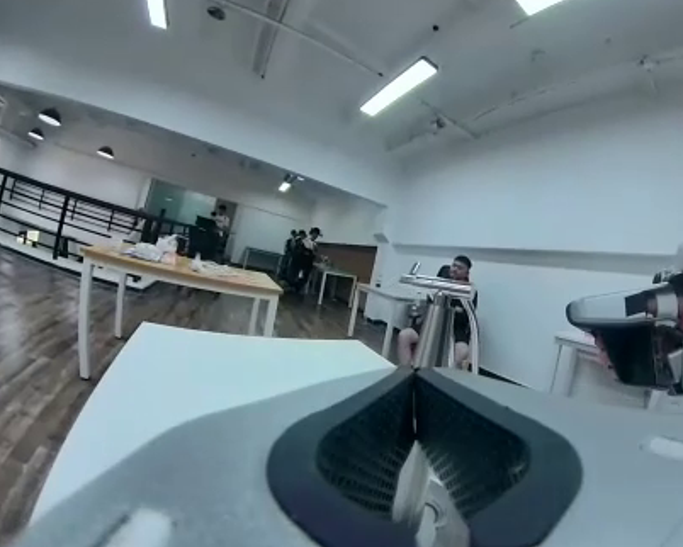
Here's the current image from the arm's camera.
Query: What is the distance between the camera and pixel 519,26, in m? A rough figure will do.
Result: About 1.26 metres.
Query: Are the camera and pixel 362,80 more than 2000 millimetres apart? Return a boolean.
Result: True
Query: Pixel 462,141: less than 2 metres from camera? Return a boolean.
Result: False
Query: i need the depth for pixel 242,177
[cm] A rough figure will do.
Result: That's 499 centimetres.
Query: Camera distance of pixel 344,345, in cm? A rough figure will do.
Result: I'd say 78 centimetres.
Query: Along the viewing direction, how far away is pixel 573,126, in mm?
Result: Its depth is about 1613 millimetres.
